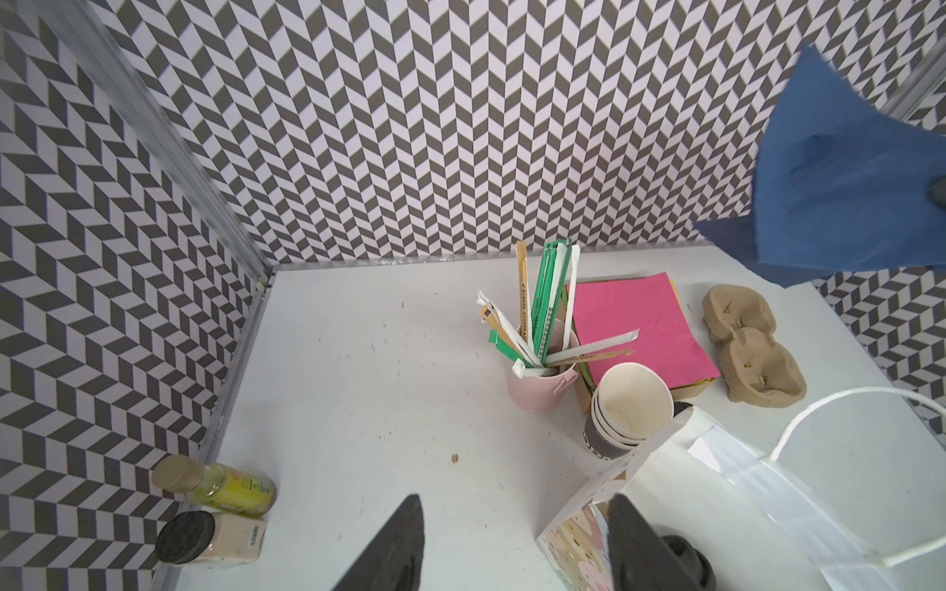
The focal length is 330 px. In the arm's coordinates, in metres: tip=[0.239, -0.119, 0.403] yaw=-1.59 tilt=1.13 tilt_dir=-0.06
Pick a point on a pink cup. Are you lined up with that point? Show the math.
Pink cup: pixel (533, 392)
Spot straight below the gripper: (473, 571)
Error right in the picture: about 0.075 m
Error up in the picture: about 0.190 m
Picture right, in the arm's axes = (cos(yaw), sin(yaw)) = (cos(-1.59), sin(-1.59)) = (-0.019, -1.000)
Picture up, in the arm's axes = (-sin(yaw), cos(yaw)) = (1.000, -0.019)
Move = error right * picture right + error up * picture up = 0.075 * (-0.019, -1.000) + 0.190 * (1.000, -0.019) = (0.189, -0.079) m
Target = tip + move = (0.239, -0.119) + (0.189, -0.079) = (0.428, -0.198) m
Distance to move = sqrt(0.189^2 + (-0.079)^2) = 0.205 m
Lined up (within 0.02 m)? 0.205 >= 0.02, so no
